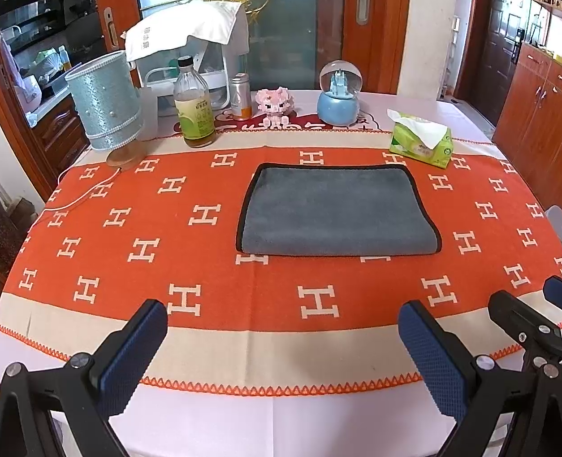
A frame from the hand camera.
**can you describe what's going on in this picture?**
a gripper with dark jaws is reaching over a table in a home, with a dark grey mat lying on the cloth. a few things are lined up along the far edge, including a bottle, a little pink figure and a pack of tissues. behind them are wooden doors and cabinets.

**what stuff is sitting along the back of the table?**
bottle, metallic cylinder, pink figure, globe ornament, tissue pack

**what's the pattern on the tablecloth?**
repeated cream h shapes

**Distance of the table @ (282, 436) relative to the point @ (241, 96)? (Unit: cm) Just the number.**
65.5

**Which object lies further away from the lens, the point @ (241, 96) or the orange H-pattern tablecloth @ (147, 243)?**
point @ (241, 96)

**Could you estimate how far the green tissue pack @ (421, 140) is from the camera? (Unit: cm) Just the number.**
47.3

